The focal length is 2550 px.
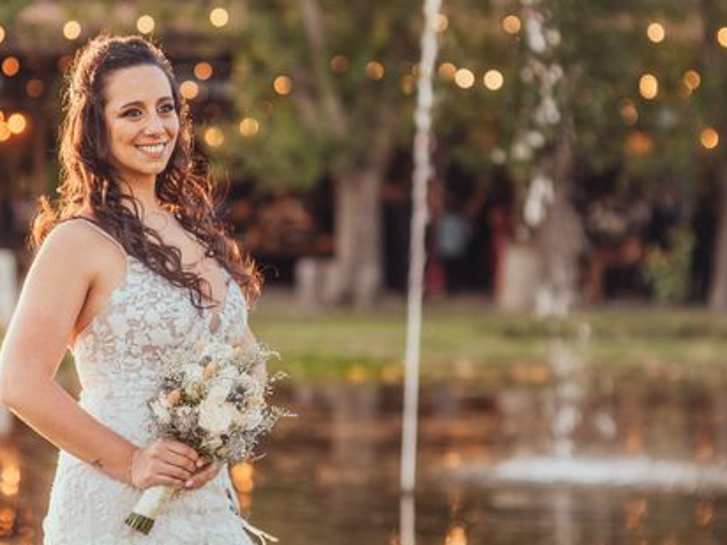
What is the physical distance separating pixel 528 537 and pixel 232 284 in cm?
737

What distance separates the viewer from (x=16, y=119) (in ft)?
122

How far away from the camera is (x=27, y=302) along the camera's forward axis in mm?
5146

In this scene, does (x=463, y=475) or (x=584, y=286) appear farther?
(x=584, y=286)

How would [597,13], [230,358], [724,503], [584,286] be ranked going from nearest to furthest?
[230,358], [724,503], [597,13], [584,286]

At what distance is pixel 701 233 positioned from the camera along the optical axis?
37.0m

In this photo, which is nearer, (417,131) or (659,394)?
(659,394)

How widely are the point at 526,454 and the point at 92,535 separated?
1125 cm

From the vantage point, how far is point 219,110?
36.4m

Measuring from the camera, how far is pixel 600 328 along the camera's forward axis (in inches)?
1060

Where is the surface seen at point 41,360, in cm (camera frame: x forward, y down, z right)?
(515, 18, -65)

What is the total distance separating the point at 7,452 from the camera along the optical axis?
15.9m

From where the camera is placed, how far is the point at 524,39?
28.7 m

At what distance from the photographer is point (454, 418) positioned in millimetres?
18636

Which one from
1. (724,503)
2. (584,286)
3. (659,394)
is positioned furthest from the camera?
(584,286)

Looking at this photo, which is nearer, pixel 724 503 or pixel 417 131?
pixel 724 503

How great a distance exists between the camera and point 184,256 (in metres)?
5.36

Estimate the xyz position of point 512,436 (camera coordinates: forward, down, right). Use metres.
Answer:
(17.43, 1.12, 1.02)

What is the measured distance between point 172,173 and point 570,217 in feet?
81.7

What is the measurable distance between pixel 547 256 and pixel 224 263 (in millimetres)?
24767

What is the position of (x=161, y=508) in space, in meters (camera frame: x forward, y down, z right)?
(5.18, 0.48, -0.41)

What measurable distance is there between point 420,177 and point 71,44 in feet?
15.9

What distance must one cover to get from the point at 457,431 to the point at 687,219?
63.8 ft
